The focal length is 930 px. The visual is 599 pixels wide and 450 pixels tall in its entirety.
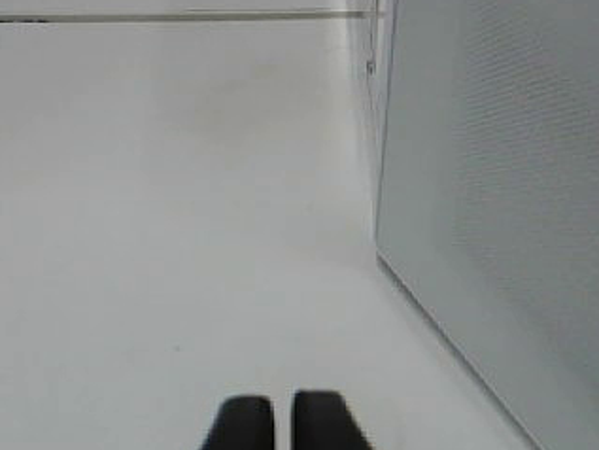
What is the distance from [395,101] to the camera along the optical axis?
16.68 inches

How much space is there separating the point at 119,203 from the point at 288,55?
0.549 feet

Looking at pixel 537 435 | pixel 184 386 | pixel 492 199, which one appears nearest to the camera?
pixel 492 199

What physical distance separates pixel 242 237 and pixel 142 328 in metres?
0.079

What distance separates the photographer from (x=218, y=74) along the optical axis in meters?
0.618

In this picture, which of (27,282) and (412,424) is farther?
(27,282)

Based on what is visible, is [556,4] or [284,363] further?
[284,363]

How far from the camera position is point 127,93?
607mm

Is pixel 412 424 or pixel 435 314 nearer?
pixel 412 424

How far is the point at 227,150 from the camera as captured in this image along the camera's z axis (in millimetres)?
569

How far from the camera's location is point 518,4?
1.063 feet

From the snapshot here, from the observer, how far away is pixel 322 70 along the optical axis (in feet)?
2.032

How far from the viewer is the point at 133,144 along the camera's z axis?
574 mm

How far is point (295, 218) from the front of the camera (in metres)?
0.529

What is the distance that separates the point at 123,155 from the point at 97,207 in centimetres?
4.4

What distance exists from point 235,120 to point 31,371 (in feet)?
0.688

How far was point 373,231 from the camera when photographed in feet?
1.711

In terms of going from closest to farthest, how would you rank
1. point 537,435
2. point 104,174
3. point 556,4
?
point 556,4 < point 537,435 < point 104,174

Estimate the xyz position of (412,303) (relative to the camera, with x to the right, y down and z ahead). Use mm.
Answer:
(59, 41, 488)

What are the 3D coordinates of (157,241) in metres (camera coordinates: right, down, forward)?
(-0.079, 0.009, 0.519)

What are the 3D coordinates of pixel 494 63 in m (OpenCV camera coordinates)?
(0.072, -0.060, 0.349)

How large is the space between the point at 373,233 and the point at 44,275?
18.2 cm
